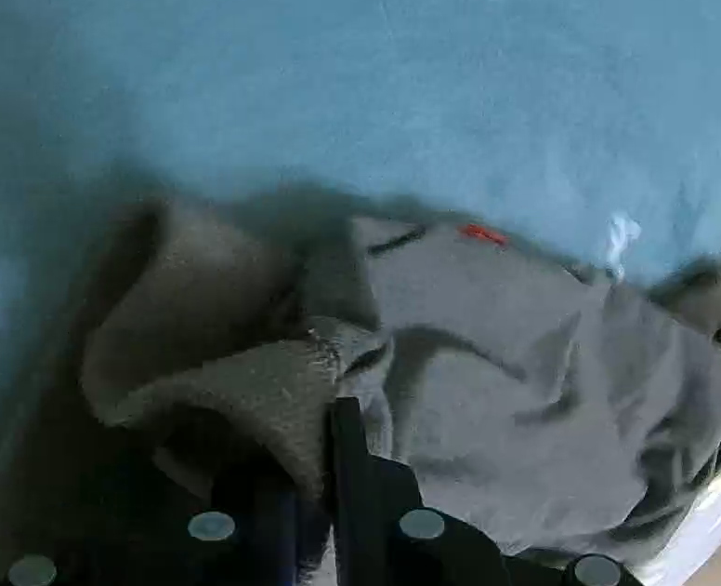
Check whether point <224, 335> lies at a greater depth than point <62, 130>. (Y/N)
Y
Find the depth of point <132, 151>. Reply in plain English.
Somewhere near 14.4 centimetres.
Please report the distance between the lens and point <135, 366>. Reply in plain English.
I'd say 14.8 centimetres.
